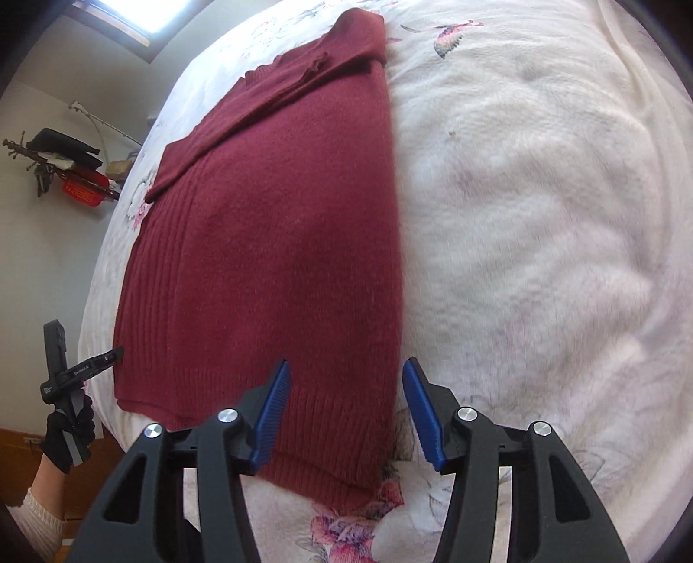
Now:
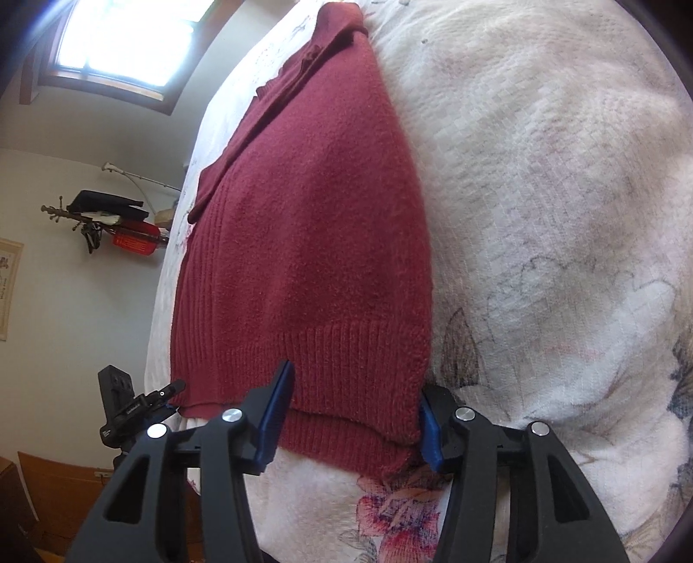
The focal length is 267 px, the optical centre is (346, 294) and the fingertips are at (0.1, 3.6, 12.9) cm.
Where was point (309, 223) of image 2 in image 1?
[289, 290]
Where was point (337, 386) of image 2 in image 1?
[300, 437]
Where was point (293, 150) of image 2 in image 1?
[279, 190]
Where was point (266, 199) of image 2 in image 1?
[240, 230]
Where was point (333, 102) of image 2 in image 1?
[333, 155]
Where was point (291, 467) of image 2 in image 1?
[251, 484]
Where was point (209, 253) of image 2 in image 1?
[168, 255]
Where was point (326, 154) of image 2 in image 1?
[317, 224]
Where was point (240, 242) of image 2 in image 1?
[205, 263]
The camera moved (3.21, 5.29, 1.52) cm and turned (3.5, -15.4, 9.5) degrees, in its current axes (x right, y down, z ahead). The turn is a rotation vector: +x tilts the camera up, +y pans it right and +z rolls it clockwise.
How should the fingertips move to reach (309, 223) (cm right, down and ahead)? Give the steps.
Same point in image 1: (289, 290)
Lens distortion: small
Corrected for the turn = (289, 290) rotated by (-3.5, 15.4, -9.5) degrees = (363, 310)
Shift in y = 310 - 223 = 87 px
Pixels from centre = 310 - 294 = 16 px
Depth = (focal length * move down - pixels from centre * move ahead) / shift = (267 * 5.29 - 16 * 1.52) / 87 = (1412.43 - 24.32) / 87 = 1388.11 / 87 = 16.0 cm
Right of the camera ~ -2.3 cm
Down from the camera ~ -4.4 cm
Offset = (right, down, depth) - fingertips = (-2.3, -4.4, 16.0) - (0.1, 3.6, 12.9) = (-2.4, -8.0, 3.1) cm
Between the fingers? no
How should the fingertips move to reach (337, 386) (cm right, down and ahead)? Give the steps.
Same point in image 1: (300, 437)
Lens distortion: too large to triangulate
Depth ~ 12.4 cm
Right of the camera ~ -0.5 cm
Down from the camera ~ 4.5 cm
Offset = (right, down, depth) - fingertips = (-0.5, 4.5, 12.4) - (0.1, 3.6, 12.9) = (-0.6, 0.9, -0.5) cm
Between the fingers? yes
